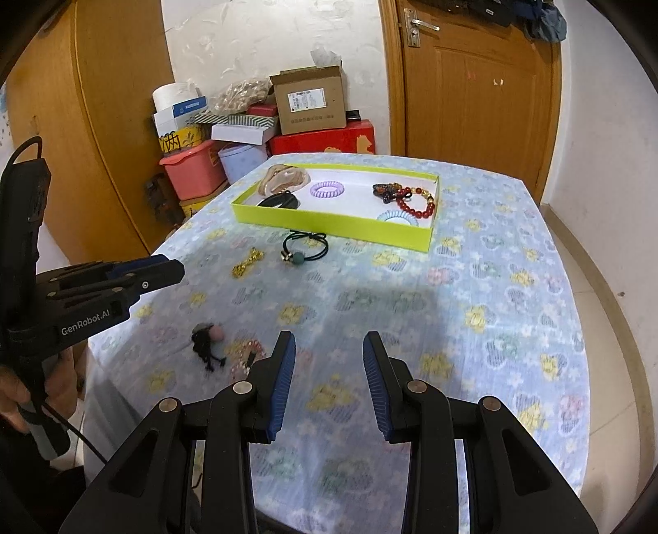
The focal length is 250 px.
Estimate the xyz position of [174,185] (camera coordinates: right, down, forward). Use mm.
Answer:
(-631, -368, 855)

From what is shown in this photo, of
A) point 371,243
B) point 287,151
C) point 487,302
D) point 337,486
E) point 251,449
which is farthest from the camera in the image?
point 287,151

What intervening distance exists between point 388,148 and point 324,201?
83.3 centimetres

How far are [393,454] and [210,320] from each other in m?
0.206

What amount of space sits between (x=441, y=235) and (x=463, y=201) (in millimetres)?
109

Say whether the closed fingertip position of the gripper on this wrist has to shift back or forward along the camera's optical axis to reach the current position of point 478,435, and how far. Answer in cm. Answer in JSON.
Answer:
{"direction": "back", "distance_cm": 7.3}

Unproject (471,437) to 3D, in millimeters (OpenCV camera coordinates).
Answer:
(46, 52, 59)

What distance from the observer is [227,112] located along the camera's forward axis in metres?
0.706

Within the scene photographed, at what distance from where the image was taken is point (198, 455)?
0.140 m

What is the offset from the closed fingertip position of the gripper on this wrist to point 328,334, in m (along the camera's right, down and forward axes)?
(0.000, 0.014, 0.083)

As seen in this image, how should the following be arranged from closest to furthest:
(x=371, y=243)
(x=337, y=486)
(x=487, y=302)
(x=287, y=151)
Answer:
(x=337, y=486) < (x=487, y=302) < (x=371, y=243) < (x=287, y=151)

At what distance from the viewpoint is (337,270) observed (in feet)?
0.869

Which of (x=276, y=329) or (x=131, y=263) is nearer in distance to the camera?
(x=131, y=263)

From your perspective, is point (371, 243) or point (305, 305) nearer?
point (305, 305)

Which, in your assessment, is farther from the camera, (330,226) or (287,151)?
(287,151)

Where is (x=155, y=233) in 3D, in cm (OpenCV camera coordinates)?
(-68.5, -16.8, 82.6)

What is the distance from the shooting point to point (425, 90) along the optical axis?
2.514 ft

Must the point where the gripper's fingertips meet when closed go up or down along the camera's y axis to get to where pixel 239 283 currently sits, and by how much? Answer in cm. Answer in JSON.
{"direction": "up", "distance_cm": 2.8}

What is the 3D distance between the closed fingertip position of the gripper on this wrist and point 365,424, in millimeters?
76

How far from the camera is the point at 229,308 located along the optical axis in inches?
9.65

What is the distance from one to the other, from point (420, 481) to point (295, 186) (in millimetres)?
422

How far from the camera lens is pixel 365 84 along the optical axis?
812 millimetres

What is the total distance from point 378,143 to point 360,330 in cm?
102.8

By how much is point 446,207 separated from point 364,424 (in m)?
0.308

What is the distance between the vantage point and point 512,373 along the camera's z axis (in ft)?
0.511

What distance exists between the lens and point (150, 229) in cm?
79.9

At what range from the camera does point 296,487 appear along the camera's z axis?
0.123 meters
